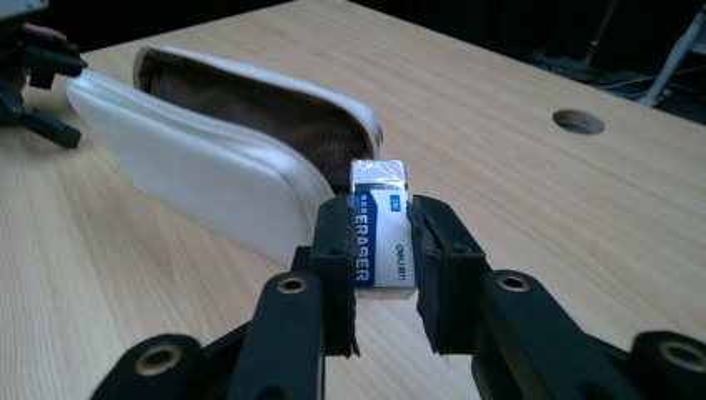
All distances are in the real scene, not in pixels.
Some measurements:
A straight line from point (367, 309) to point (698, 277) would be 22 cm long.
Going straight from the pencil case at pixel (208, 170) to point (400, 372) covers 15 cm.
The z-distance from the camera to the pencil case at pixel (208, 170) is 20 cm.
